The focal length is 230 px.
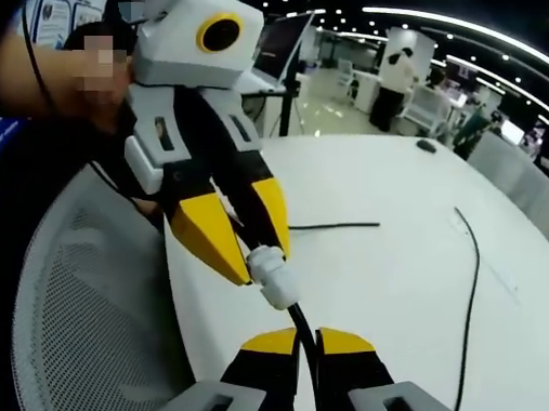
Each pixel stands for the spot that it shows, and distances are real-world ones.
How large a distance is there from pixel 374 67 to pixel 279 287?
6.202 metres

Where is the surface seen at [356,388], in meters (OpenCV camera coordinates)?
(0.024, 0.056, 0.050)

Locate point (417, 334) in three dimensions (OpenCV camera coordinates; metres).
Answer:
(0.194, 0.178, 0.234)

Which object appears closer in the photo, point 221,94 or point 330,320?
point 221,94

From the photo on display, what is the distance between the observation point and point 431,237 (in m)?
0.390

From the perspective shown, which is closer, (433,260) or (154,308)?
(154,308)

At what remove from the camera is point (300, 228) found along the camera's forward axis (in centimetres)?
38.0

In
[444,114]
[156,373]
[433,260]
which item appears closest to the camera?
[156,373]

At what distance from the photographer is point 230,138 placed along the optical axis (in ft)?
0.447

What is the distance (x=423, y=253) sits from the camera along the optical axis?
353 mm

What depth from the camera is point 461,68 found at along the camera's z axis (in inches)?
84.96

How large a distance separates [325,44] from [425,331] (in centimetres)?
639.2

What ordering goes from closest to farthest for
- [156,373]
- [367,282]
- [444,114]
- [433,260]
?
[156,373] < [367,282] < [433,260] < [444,114]

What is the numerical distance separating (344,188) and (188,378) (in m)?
0.459

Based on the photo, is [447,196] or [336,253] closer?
[336,253]

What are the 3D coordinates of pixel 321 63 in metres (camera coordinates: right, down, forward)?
(1.088, -3.689, 4.998)

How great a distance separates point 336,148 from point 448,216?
0.373 meters

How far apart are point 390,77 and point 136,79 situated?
3.693 m

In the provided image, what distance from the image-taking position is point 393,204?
46.0cm

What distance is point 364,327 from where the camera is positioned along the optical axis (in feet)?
0.817

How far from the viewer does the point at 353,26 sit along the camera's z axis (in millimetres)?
4581

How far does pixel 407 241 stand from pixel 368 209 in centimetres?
10.5

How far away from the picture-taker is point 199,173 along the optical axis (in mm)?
114
